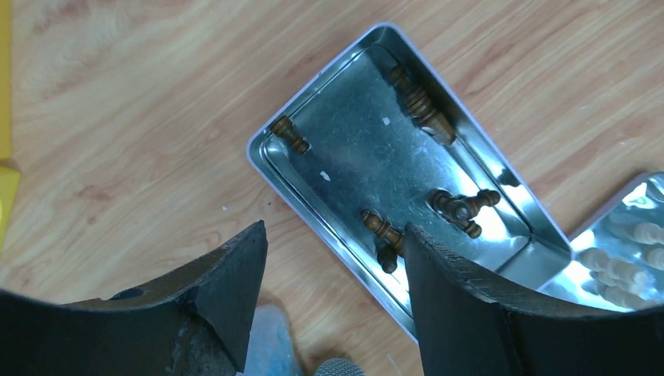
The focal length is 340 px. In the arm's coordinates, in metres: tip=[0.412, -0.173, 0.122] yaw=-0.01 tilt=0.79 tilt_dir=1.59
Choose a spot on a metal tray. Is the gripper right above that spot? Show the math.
Metal tray: pixel (374, 164)
Spot straight below the gripper: (339, 200)
Gap right in the picture ≈ 0.025 m
Gap up in the picture ≈ 0.027 m
Picture right, in the arm's axes = (cos(yaw), sin(yaw)) = (cos(-0.01), sin(-0.01)) = (1.000, -0.010)
Picture up, in the arm's axes = (-sin(yaw), cos(yaw)) = (0.010, 1.000)
Move = gap right * picture right + gap up * picture up = 0.025 * (1.000, -0.010) + 0.027 * (0.010, 1.000) = (0.025, 0.027) m
Target = tip + move = (0.412, -0.173) + (0.025, 0.027) = (0.437, -0.146) m
Distance to move = sqrt(0.025^2 + 0.027^2) = 0.037 m
Lined up (within 0.02 m)? 0.037 >= 0.02, so no
